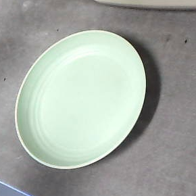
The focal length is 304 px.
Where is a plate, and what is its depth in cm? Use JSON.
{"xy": [81, 99], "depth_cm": 42.0}
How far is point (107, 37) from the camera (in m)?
0.416
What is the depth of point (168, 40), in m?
0.398
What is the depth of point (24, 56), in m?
0.509
